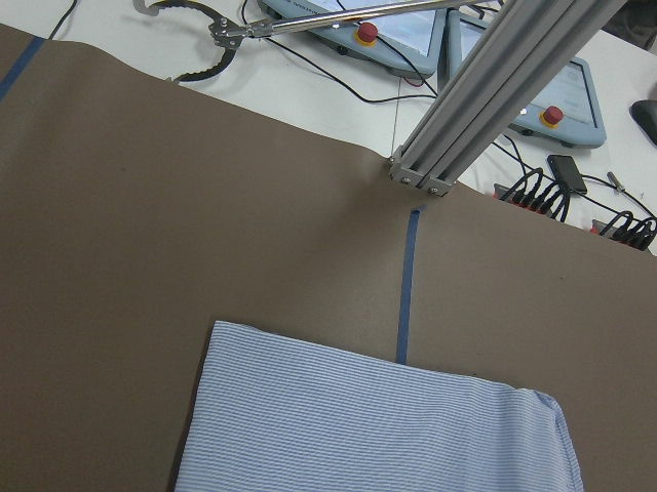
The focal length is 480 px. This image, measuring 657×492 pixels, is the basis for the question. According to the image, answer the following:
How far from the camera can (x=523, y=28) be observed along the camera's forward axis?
354 millimetres

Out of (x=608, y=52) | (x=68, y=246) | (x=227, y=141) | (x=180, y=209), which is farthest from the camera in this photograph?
(x=608, y=52)

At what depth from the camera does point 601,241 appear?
1.894ft

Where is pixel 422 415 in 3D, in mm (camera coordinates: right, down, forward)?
(78, 140, 399)

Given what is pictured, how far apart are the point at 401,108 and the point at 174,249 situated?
0.47 m

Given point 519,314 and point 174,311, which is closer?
point 174,311

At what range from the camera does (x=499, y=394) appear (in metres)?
0.43

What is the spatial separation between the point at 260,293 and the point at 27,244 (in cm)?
18.3

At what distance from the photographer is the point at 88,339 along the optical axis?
0.35m

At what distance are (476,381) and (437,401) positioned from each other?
45 mm

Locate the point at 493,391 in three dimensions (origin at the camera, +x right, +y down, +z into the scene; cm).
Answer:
(14.7, 12.7, 42.7)

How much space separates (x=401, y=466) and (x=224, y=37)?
0.57m

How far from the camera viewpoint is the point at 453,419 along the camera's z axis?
0.41m

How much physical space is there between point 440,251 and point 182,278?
257 mm

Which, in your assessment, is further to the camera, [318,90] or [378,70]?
[378,70]

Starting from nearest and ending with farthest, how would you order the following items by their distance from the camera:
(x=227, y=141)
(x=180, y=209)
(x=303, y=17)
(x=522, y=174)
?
(x=180, y=209) < (x=227, y=141) < (x=303, y=17) < (x=522, y=174)

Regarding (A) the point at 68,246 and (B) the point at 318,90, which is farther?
(B) the point at 318,90

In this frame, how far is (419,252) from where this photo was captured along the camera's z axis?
48.2 centimetres

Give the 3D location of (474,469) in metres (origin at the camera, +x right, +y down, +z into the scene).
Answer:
(0.119, 0.181, 0.390)

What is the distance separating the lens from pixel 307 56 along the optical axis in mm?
720

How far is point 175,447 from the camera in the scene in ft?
1.10

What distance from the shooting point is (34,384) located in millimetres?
325

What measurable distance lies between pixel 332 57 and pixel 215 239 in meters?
0.44
